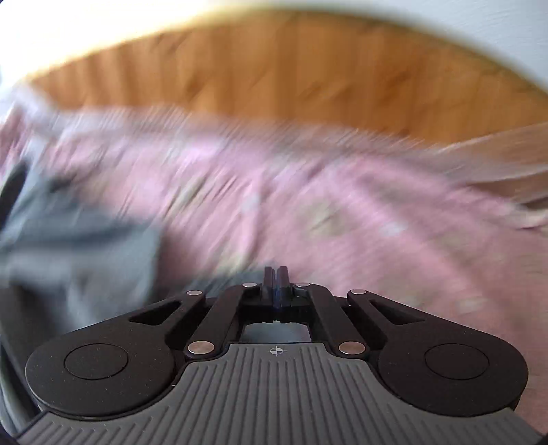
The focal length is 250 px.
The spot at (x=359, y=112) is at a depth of 13.0 inches.
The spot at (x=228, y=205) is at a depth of 10.6 inches.
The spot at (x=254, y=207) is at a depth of 10.5 inches.
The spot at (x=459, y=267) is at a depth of 8.7 inches.
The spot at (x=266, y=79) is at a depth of 12.9 inches.
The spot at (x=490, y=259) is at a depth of 8.9 inches.
